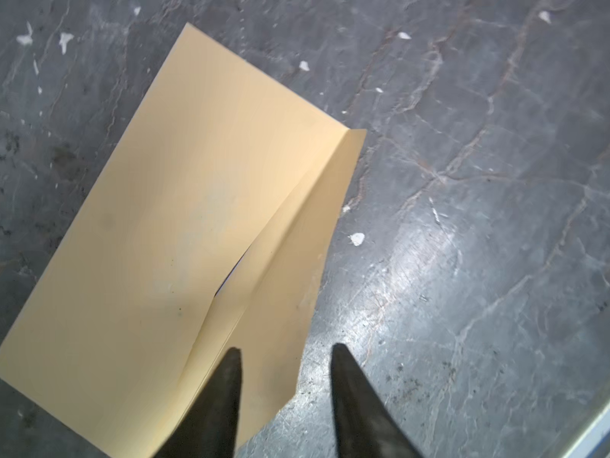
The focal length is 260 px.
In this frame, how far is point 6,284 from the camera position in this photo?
5.45 inches

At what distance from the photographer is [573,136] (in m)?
0.153

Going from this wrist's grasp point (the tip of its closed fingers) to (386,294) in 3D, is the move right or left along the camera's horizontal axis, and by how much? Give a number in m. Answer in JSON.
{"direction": "right", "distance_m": 0.053}

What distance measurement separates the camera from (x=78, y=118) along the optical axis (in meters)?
0.137

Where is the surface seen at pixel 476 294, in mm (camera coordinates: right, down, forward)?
(95, 34, 152)

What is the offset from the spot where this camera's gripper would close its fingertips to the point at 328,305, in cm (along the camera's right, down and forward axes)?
(2.1, -0.6, 5.2)

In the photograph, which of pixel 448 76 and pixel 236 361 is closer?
pixel 236 361

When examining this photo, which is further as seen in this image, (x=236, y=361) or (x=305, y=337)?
(x=305, y=337)

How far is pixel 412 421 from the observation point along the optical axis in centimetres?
15.3

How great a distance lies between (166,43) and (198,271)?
0.411ft

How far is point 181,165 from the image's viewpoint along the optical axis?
5.57 inches

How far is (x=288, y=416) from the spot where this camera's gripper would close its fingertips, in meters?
0.075

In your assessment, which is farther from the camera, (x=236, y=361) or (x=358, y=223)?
(x=358, y=223)

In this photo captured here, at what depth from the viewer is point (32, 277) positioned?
0.139 meters

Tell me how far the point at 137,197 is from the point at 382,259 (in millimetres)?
144

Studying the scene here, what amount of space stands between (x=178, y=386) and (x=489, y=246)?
0.627ft

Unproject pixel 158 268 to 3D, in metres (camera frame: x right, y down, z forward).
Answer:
(-0.085, 0.021, 0.143)

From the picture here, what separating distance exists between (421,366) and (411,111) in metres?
0.134

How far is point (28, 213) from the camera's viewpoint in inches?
5.42

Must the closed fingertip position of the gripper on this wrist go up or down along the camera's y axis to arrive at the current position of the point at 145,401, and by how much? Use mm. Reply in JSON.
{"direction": "down", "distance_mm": 46}

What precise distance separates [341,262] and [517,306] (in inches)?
3.94

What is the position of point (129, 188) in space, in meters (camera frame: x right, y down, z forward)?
(-0.102, -0.022, 0.140)

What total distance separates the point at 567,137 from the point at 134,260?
25.4 cm

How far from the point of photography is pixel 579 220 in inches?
6.06

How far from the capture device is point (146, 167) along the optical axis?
0.461 ft
